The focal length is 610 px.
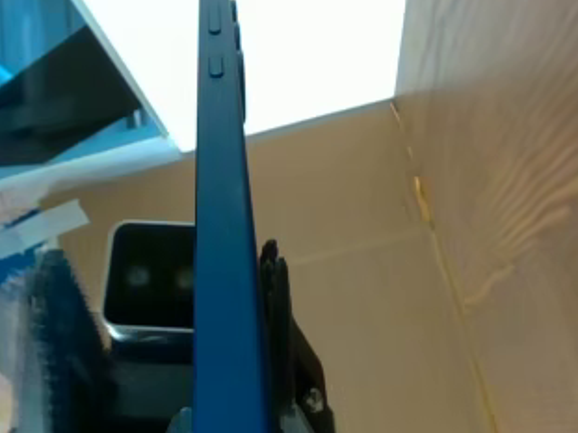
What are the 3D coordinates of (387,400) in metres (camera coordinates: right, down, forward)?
(0.131, 0.250, 0.826)

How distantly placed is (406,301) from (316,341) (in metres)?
0.136

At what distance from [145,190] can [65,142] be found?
0.562 feet

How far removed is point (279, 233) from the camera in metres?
0.908

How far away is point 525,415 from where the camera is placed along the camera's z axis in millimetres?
661

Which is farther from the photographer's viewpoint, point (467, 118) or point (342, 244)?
point (342, 244)

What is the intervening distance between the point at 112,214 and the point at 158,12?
1.216 ft

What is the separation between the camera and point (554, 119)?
0.429m

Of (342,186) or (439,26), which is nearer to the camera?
(439,26)

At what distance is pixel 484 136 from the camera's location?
58.1 centimetres

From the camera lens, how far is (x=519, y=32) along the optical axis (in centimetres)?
45.0

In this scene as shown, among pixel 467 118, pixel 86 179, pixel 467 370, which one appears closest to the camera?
pixel 467 118

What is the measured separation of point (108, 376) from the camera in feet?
0.584

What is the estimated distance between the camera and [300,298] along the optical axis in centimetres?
87.8

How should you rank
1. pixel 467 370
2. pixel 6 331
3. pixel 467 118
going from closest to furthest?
pixel 467 118 → pixel 467 370 → pixel 6 331

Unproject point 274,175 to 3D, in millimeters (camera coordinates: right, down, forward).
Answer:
(-26, -62, 938)

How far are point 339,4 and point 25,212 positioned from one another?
1.933 feet

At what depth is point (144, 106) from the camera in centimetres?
86.1

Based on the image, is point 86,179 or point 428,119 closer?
point 428,119

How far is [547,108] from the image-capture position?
435mm

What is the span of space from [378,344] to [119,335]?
68.5 centimetres

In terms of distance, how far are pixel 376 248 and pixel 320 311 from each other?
122 millimetres

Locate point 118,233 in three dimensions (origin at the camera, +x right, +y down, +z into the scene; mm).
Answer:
(-62, 6, 214)
